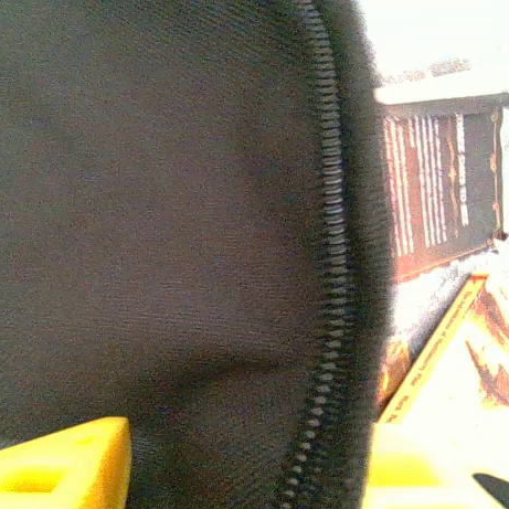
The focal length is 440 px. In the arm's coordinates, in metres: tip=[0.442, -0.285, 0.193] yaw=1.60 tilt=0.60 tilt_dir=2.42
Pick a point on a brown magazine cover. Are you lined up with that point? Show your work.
Brown magazine cover: at (481, 389)
Going straight down, the gripper lands at: (89, 325)
Error right in the picture ~ 0.305 m
Error up in the picture ~ -0.075 m
Picture right, in the arm's axes = (cos(yaw), sin(yaw)) = (cos(1.60), sin(1.60)) = (-0.029, 1.000)
Picture up, in the arm's axes = (-sin(yaw), cos(yaw)) = (-1.000, -0.029)
Move = error right * picture right + error up * picture up = 0.305 * (-0.029, 1.000) + (-0.075) * (-1.000, -0.029) = (0.066, 0.307) m
New position = tip + move = (0.442, -0.285) + (0.066, 0.307) = (0.508, 0.022) m
Length of the move = sqrt(0.066**2 + 0.307**2) = 0.314 m
Lined up (within 0.02 m)? 0.314 >= 0.02, so no
